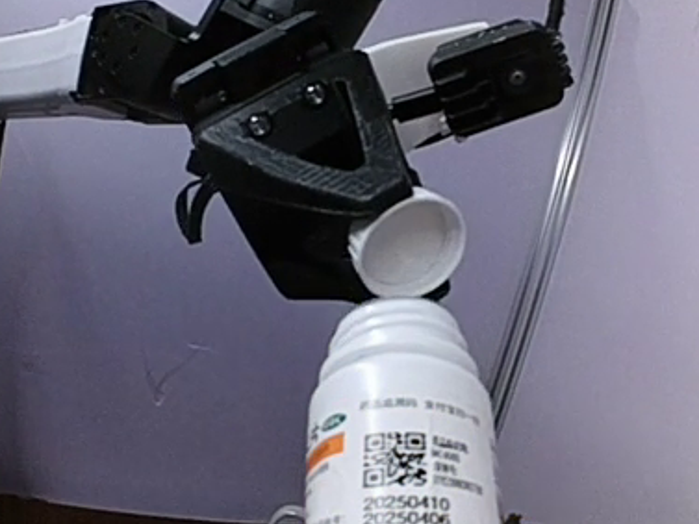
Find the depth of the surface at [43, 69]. It's roughly 33.8 centimetres from the lens.
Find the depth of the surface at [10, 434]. It's roughly 68.3 centimetres from the lens.
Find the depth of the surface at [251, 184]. It's roughly 18.8 centimetres from the lens.
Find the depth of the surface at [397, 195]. It's roughly 16.1 centimetres from the lens.
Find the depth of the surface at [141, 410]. It's roughly 74.8 centimetres from the lens.
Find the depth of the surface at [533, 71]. It's roughly 22.9 centimetres from the lens.
